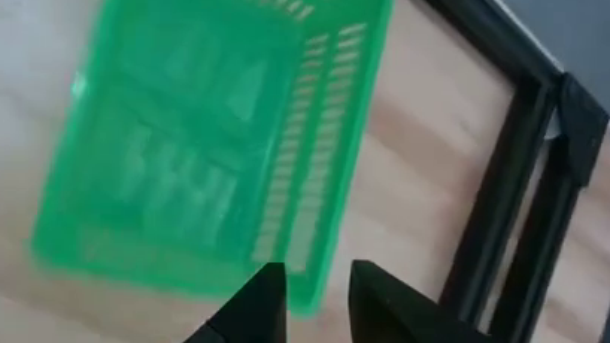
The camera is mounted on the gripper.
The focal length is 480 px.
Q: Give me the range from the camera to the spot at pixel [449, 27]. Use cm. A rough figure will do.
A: That's 32 centimetres.
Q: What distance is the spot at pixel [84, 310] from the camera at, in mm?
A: Close to 199 millimetres.
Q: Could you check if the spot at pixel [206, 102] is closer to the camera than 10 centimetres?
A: no
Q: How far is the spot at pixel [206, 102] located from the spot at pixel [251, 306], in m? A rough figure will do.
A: The distance is about 0.17 metres.
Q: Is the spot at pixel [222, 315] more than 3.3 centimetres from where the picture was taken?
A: yes
